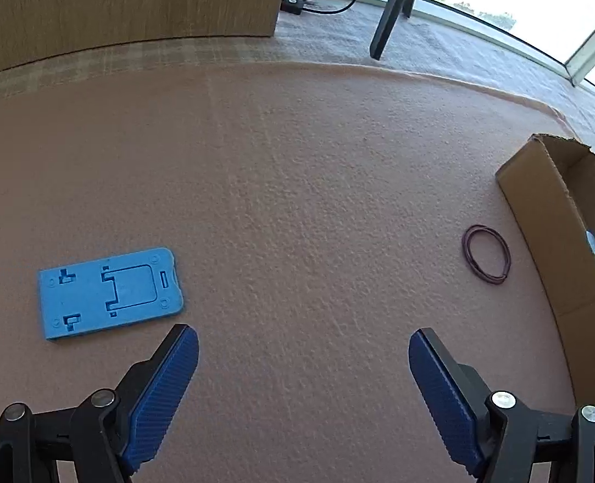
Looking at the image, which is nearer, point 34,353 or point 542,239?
point 34,353

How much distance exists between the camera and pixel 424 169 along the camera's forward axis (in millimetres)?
253

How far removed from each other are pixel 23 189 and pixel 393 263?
0.792ft

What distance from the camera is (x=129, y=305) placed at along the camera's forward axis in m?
0.148

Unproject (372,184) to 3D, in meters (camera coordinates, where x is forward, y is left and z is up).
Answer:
(0.229, -0.052, 0.040)

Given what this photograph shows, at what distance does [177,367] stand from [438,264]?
0.180 meters

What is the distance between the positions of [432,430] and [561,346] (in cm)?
16.1

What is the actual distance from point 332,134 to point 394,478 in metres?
0.230

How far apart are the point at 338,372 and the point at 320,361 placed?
11mm

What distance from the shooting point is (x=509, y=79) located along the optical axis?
0.436 meters

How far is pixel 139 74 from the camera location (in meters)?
0.221

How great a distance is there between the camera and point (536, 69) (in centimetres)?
55.3

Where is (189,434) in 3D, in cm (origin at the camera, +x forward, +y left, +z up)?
(13.4, 5.1, -9.1)

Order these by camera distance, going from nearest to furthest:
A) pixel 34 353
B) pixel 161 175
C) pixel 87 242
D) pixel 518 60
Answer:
pixel 34 353, pixel 87 242, pixel 161 175, pixel 518 60

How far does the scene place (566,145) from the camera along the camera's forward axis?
0.262 metres

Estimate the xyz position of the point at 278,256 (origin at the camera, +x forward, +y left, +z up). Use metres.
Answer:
(0.187, 0.010, -0.008)

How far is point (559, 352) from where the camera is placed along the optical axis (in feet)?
0.701

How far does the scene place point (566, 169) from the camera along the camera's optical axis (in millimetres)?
312

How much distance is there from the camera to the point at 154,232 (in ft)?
0.567

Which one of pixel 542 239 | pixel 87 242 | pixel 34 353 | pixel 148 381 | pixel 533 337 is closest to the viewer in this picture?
pixel 148 381

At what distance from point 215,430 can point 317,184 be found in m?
0.157

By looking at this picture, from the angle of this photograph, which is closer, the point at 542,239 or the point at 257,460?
the point at 257,460
